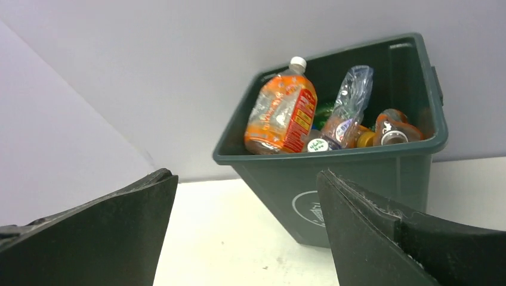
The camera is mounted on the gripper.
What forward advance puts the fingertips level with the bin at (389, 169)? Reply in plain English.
Ignoring sideways offset, the bin is ahead of the fingertips along the gripper's axis by 3.7 inches.
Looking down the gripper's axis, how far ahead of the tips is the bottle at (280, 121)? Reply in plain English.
The axial distance from the jaws to the bottle at (280, 121) is 8.8 inches.
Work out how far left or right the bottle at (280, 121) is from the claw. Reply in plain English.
The TCP must translate sideways to align with the bottle at (280, 121), by 2.0 inches to the right.
